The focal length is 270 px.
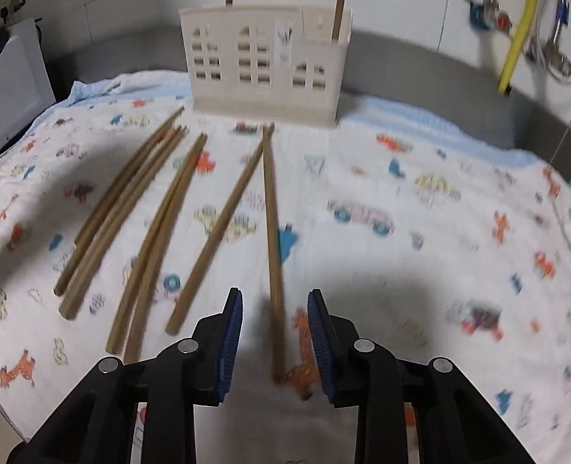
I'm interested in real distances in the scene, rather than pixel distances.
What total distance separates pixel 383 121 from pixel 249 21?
21.7 cm

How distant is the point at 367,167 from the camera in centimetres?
25.5

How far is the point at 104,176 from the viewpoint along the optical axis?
23.2 cm

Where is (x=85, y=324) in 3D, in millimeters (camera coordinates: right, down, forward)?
(-136, 64, 137)

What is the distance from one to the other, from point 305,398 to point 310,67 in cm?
29.4

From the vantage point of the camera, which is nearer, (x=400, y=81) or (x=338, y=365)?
(x=338, y=365)

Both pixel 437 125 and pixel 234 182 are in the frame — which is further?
pixel 437 125

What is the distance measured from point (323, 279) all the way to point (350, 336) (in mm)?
87

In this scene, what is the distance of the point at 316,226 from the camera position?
7.91 inches

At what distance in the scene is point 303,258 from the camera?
182mm

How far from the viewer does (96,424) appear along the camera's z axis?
0.129 feet

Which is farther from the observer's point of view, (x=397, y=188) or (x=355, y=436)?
(x=397, y=188)

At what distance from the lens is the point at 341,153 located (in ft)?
0.877

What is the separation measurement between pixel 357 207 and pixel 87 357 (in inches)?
9.13

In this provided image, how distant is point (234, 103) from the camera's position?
29.7 centimetres

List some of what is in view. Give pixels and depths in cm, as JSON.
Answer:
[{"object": "holder", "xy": [265, 60], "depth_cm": 24.8}]

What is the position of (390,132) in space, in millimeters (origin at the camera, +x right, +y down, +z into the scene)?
(138, -128, 311)

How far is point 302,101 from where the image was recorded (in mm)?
282
